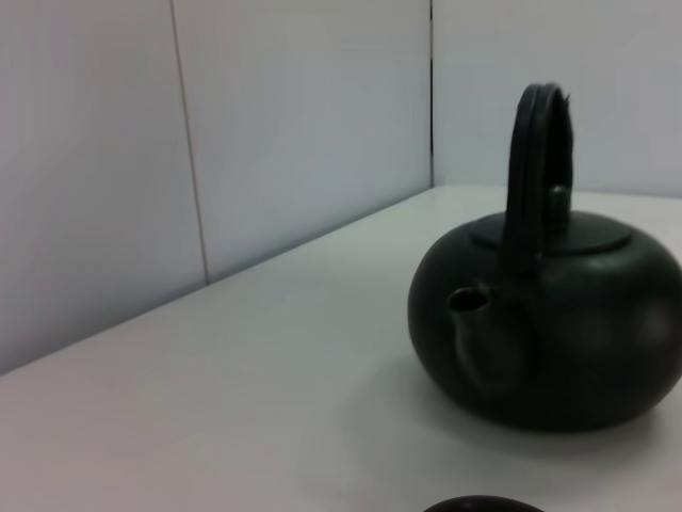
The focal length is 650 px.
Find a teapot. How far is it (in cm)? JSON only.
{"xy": [548, 325], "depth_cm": 26.9}
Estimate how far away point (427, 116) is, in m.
0.842
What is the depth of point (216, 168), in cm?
55.5
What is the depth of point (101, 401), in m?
0.364
